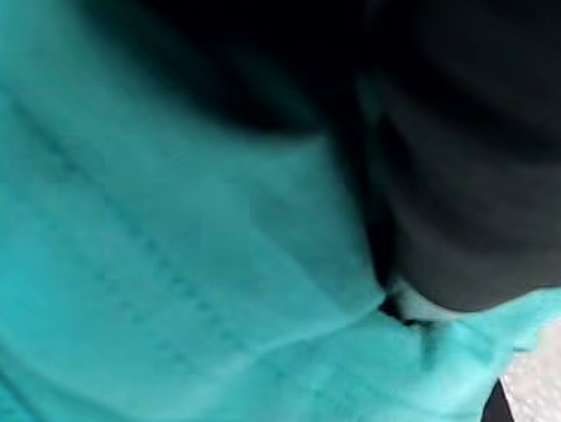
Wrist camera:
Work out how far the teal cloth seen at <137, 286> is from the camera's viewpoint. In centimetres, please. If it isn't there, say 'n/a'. 8.1 centimetres.
